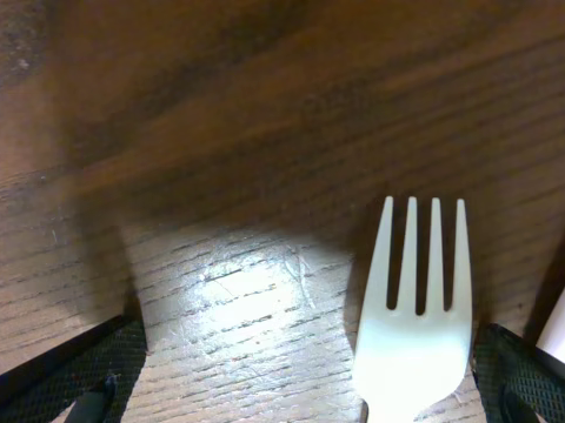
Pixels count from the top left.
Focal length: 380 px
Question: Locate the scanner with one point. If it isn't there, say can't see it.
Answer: can't see it

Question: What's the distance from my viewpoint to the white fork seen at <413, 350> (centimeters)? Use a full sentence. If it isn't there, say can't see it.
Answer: The distance from the camera to the white fork seen at <413, 350> is 8.8 cm.

